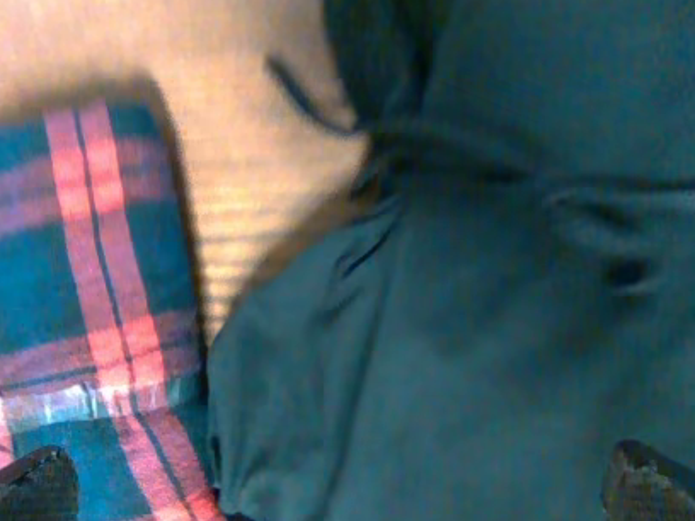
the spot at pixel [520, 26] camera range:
211 mm
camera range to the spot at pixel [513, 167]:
208 mm
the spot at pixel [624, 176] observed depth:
204 mm
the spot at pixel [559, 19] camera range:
210 mm
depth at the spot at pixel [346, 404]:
220 mm
